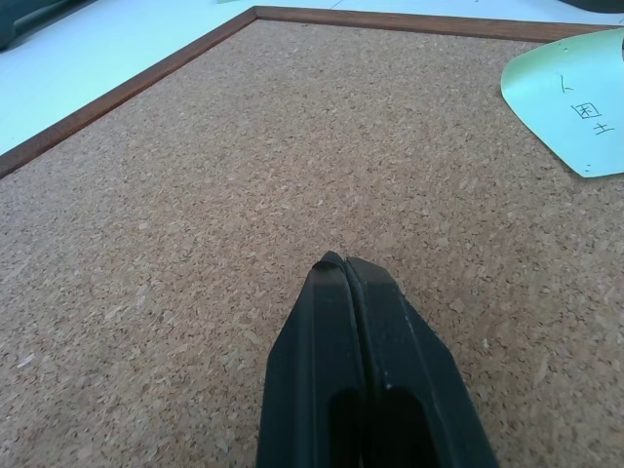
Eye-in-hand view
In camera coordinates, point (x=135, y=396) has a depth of 9 centimetres.
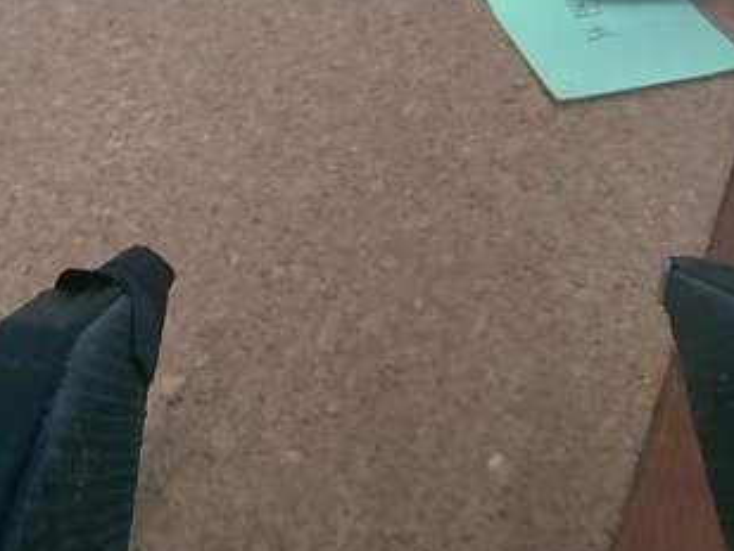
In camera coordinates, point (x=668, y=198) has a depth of 19 centimetres.
